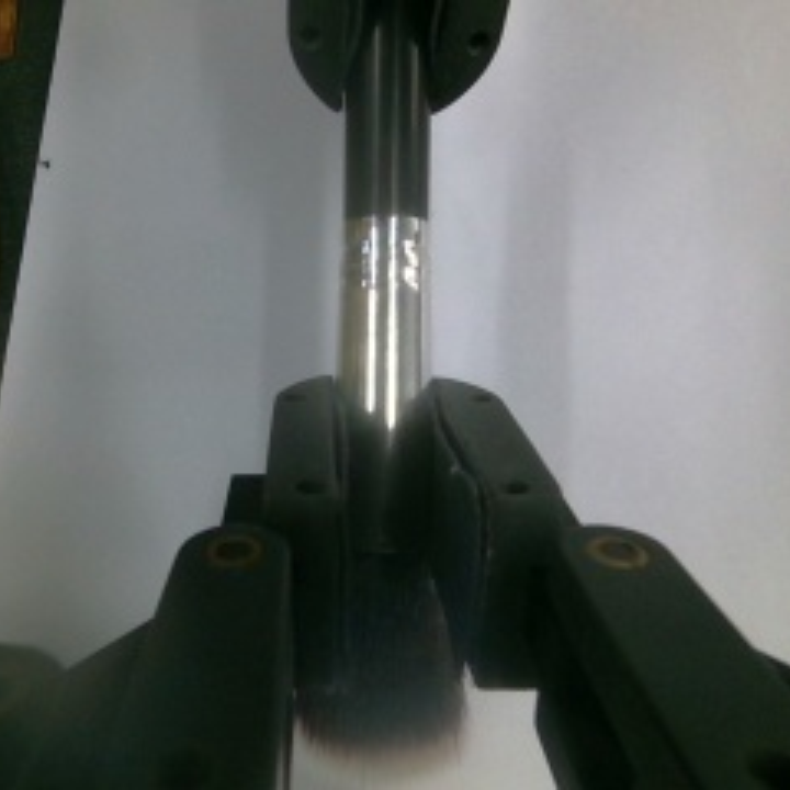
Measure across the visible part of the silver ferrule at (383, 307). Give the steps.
Physical size ≈ 2.6 cm
Edges: (383, 218), (383, 426)
Size in the image = 426 − 218 = 208 px
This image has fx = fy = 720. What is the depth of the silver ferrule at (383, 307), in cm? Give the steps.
Depth = focal length × physical size / size in the image = 720 × 2.6 / 208 = 9.0 cm
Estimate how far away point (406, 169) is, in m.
0.084
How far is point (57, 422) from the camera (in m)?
0.160
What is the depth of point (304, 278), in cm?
16.1
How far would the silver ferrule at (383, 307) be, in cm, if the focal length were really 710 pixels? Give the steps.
Depth = focal length × physical size / size in the image = 710 × 2.6 / 208 = 8.9 cm
